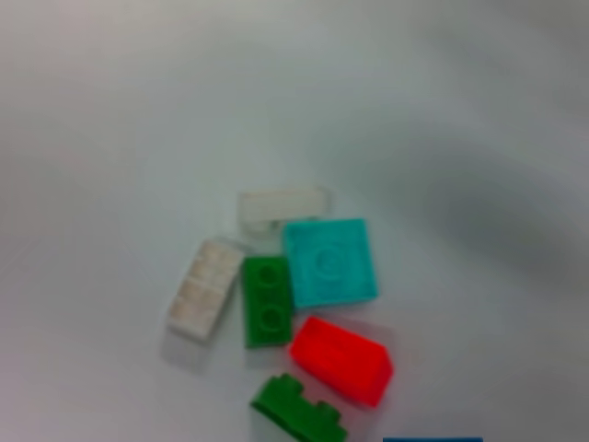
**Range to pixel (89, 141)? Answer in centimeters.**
21.0 cm

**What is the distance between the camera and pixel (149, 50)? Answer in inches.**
9.0 in

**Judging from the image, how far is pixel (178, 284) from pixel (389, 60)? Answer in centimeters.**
14.0 cm

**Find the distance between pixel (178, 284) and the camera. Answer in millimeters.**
199 mm

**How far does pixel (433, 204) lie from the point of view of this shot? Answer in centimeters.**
23.4 cm

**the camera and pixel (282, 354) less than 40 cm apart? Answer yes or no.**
yes

